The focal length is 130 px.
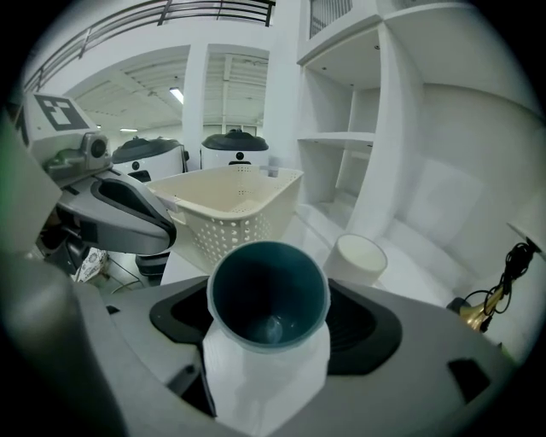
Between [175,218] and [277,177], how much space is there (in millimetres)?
342

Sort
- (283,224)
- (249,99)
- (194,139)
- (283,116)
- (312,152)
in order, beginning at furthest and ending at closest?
1. (249,99)
2. (194,139)
3. (283,116)
4. (312,152)
5. (283,224)

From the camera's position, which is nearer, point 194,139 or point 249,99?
point 194,139

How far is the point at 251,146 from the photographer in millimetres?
823

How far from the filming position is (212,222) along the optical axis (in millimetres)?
122

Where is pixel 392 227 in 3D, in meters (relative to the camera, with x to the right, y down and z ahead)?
(0.367, 0.034, 0.314)

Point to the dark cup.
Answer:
(269, 294)

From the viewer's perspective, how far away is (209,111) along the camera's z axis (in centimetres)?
314.4

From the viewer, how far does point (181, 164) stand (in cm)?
83.7

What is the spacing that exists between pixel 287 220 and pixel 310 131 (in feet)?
0.991

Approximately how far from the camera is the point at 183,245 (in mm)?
188

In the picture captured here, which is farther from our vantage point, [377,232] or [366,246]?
[377,232]

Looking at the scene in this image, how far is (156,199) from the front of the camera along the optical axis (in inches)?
4.33

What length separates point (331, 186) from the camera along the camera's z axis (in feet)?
1.671

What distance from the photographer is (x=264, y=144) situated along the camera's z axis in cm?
90.2

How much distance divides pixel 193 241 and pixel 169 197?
0.068m

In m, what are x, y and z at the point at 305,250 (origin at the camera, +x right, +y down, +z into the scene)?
(0.074, 0.078, 0.286)

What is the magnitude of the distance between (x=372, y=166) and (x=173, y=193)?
0.392 m
